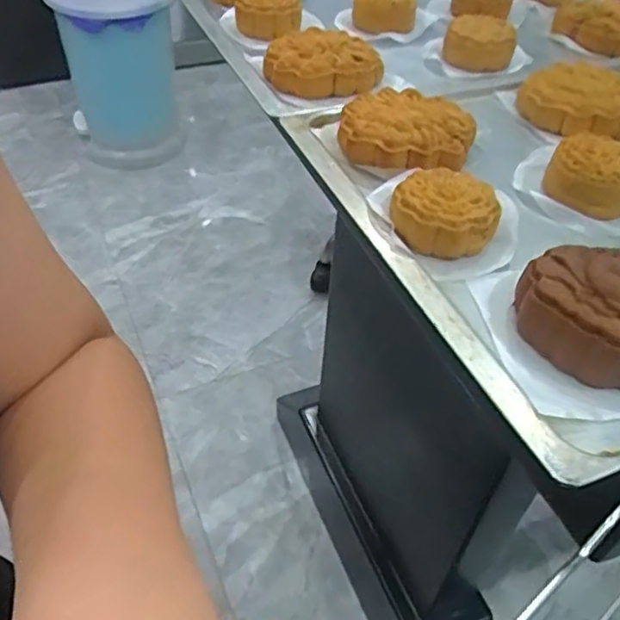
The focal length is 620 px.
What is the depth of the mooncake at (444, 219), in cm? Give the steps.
Edges: (389, 212), (501, 212)
True size ≈ 6.5 cm
Size in the image = 501 − 389 = 112 px
Depth = focal length × true size ÷ size in the image = 620 × 6.5 ÷ 112 = 36.0 cm
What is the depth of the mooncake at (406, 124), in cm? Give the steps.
Edges: (338, 126), (476, 132)
True size ≈ 9.4 cm
Size in the image = √((476 − 338)² + (132 − 126)²) = 138 px
Depth = focal length × true size ÷ size in the image = 620 × 9.4 ÷ 138 = 42.2 cm
